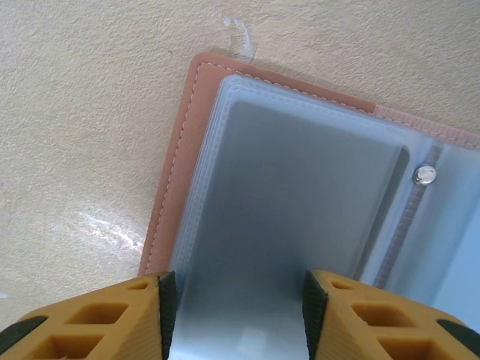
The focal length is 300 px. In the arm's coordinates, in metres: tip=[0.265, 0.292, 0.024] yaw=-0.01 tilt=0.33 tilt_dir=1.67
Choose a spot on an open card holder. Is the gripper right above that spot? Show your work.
Open card holder: at (177, 187)
Spot straight below the gripper: (241, 276)
Gap right in the image ≈ -0.022 m
Gap up in the image ≈ 0.029 m
Image right, in the arm's axes = (cos(yaw), sin(yaw)) = (cos(-0.01), sin(-0.01)) = (1.000, -0.010)
Image up, in the arm's axes = (-sin(yaw), cos(yaw)) = (0.010, 1.000)
Move = gap right × image right + gap up × image up = -0.022 × (1.000, -0.010) + 0.029 × (0.010, 1.000) = (-0.022, 0.029) m
Target = tip + move = (0.265, 0.292) + (-0.022, 0.029) = (0.243, 0.321) m
Distance to move = √((-0.022)² + 0.029²) = 0.036 m
Lined up (within 0.02 m)? 0.036 ≥ 0.02, so no
